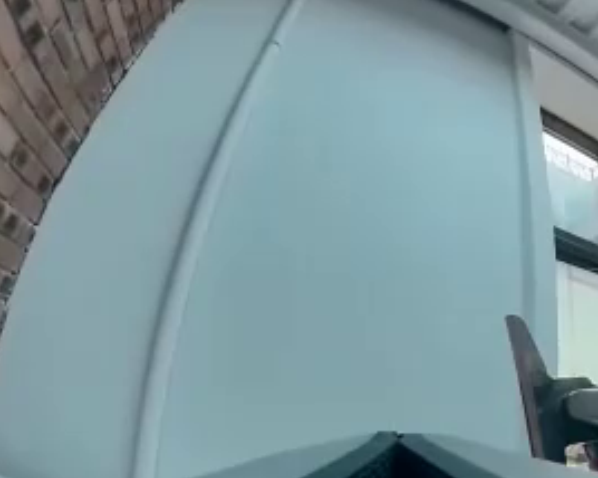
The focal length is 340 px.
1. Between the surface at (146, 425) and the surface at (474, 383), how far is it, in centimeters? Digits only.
74.2
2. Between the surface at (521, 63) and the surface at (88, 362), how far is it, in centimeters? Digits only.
181.4
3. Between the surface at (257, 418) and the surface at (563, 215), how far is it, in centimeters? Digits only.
166.9
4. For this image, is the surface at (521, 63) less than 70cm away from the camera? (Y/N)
N.
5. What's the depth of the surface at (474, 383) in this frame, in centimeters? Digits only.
70.8
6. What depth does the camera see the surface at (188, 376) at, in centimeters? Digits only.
67.2
